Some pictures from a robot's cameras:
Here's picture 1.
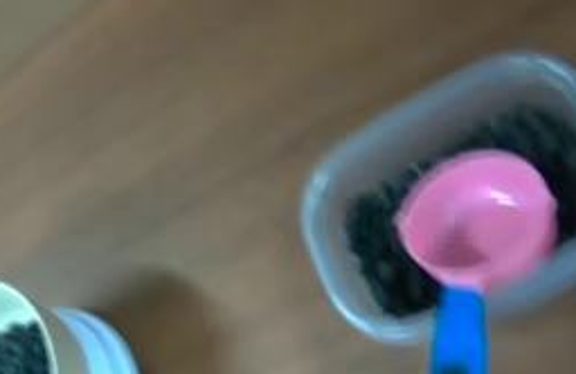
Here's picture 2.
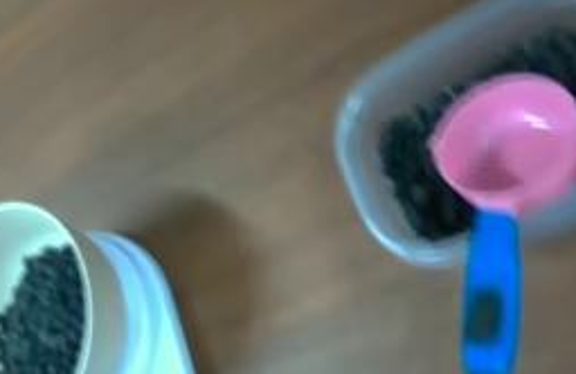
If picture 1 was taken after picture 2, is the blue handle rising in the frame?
no
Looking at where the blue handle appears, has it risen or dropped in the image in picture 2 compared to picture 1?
risen
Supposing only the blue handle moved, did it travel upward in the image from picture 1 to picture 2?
yes
